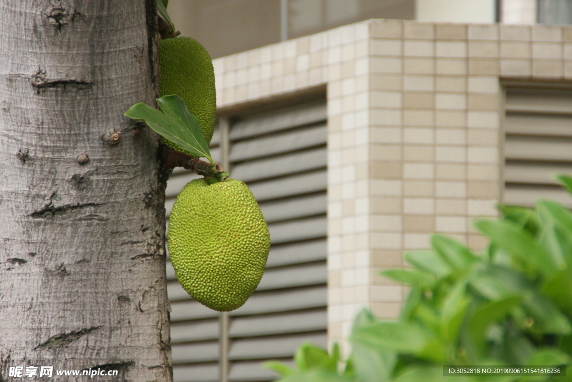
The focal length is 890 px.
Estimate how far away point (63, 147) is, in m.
1.386
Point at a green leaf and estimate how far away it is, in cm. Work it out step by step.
Pixel: (173, 124)
Edge pixels: (139, 103), (213, 162)
Apparent size = √((213 − 139)² + (162 − 103)²) = 95 px
Real size ≈ 15.8 cm
Distance from the camera = focal length × real size / apparent size = 890 × 15.8 / 95 = 148.0 cm
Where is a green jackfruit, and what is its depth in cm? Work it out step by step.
Pixel: (218, 242)
Edge pixels: (211, 184), (225, 311)
Apparent size = √((225 − 211)² + (311 − 184)²) = 128 px
Real size ≈ 22.2 cm
Distance from the camera = focal length × real size / apparent size = 890 × 22.2 / 128 = 154.4 cm
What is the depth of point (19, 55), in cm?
139.4
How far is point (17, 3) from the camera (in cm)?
140.0
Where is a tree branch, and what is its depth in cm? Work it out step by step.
Pixel: (193, 165)
Edge pixels: (163, 153), (228, 176)
Apparent size = √((228 − 163)² + (176 − 153)²) = 69 px
Real size ≈ 11.7 cm
Distance from the camera = focal length × real size / apparent size = 890 × 11.7 / 69 = 150.9 cm
